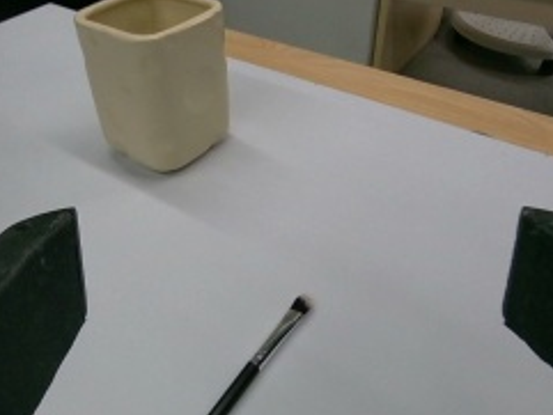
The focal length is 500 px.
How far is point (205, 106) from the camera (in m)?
0.354
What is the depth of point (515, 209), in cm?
33.1
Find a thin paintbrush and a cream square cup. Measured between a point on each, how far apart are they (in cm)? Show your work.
Thin paintbrush: at (228, 400), depth ≈ 23.6 cm
Cream square cup: at (164, 79), depth ≈ 31.5 cm
Gap across the image ≈ 17.7 cm
Depth gap = 31.5 − 23.6 = 7.9 cm
Straight-line distance = √(gap across the image² + depth gap²) = √(17.7² + 7.9²) = 19.4 cm
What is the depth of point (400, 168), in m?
0.369
